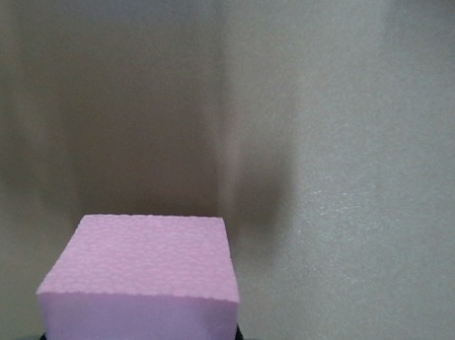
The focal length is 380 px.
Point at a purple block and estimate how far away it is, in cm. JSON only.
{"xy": [138, 296], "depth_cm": 11.2}
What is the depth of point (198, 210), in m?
0.171
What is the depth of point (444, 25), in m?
0.135
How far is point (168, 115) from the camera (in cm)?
16.2
